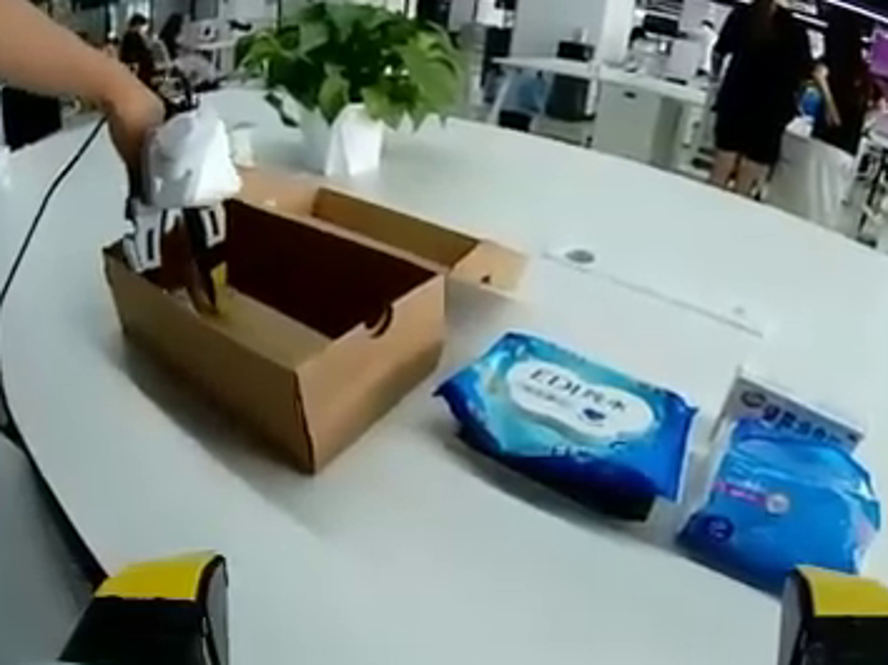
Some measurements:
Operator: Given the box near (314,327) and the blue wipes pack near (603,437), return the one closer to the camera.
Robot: the blue wipes pack
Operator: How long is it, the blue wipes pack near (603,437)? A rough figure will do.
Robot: 167 mm
